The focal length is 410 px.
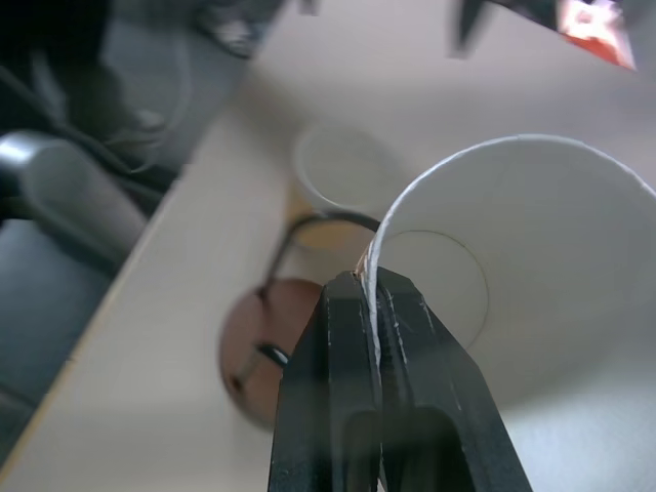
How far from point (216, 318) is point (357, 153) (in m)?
0.152

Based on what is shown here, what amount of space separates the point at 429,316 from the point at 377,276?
0.013 m

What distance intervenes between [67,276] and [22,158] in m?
0.525

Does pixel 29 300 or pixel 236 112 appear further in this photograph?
pixel 29 300

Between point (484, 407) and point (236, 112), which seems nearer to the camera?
point (484, 407)

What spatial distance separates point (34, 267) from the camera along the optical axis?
32.53 inches

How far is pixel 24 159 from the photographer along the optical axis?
39.5 centimetres

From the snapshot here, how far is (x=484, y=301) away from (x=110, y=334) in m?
0.230

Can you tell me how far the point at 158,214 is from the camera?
30.8cm

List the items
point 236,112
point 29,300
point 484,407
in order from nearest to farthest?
1. point 484,407
2. point 236,112
3. point 29,300

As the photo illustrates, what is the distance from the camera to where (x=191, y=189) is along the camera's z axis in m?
0.326

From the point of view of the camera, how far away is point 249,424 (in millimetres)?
253

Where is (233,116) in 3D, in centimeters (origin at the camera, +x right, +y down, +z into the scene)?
(-8.3, -12.0, 37.3)

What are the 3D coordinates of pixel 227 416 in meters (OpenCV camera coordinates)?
(-0.060, 0.107, 0.252)

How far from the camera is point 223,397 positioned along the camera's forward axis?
257 millimetres

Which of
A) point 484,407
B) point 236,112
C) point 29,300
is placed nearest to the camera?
point 484,407

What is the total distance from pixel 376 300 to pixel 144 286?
24.6cm

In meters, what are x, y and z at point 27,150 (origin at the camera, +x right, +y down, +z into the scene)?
(-0.296, -0.096, 0.400)

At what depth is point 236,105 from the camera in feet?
1.249

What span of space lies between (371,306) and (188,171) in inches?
11.62

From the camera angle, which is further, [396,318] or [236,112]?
[236,112]

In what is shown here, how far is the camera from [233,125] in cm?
36.9

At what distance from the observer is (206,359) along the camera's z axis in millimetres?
265
